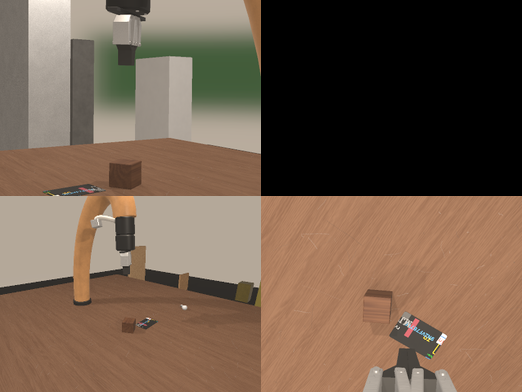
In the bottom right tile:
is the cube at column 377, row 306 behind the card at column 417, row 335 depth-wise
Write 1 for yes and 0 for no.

0

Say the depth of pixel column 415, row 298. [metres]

About 0.366 m.

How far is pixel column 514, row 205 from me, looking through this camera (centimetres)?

About 31.9 cm.

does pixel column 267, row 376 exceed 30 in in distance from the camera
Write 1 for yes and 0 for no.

0

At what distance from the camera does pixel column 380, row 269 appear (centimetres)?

About 35.5 cm.

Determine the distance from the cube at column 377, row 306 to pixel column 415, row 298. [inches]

About 2.8 in.

